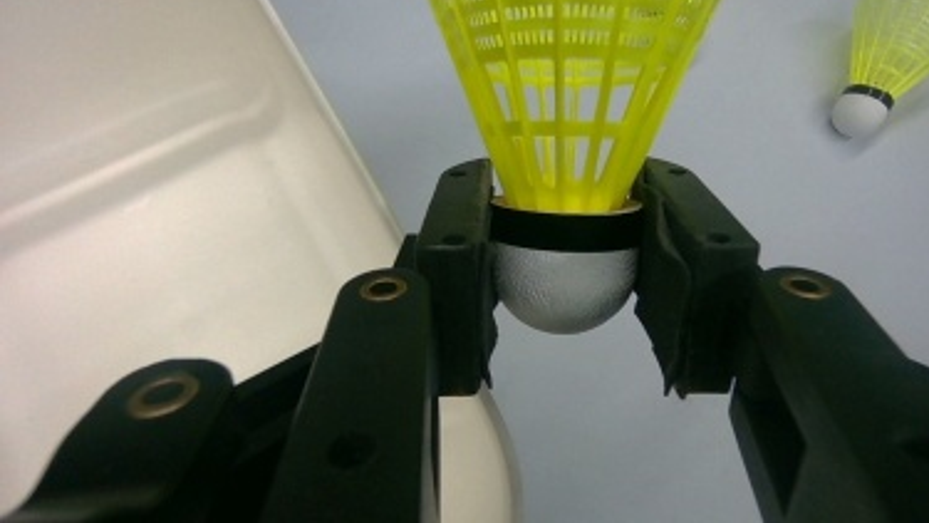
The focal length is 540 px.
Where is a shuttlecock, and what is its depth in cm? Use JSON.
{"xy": [917, 21], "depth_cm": 28.9}
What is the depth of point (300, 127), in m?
0.274
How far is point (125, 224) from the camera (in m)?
0.250
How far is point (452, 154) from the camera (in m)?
0.288
